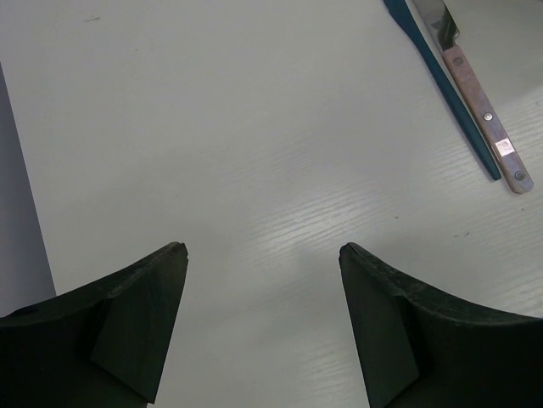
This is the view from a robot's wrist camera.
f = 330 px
Q: How far away does the surface at (294, 42) sit from the point where this was shot?
A: From the lens, the surface at (294, 42) is about 11.0 in away.
Q: How far is the surface at (522, 260) located from the surface at (280, 19)?
A: The direct distance between the surface at (522, 260) and the surface at (280, 19) works out to 10.4 in.
Q: please estimate depth for the surface at (69, 165)
A: The camera sees the surface at (69, 165) at a depth of 13.1 in.
Q: Given 24 in, is the teal utensil near (433, 71) nearer the camera than that? (yes/no)
A: Yes.
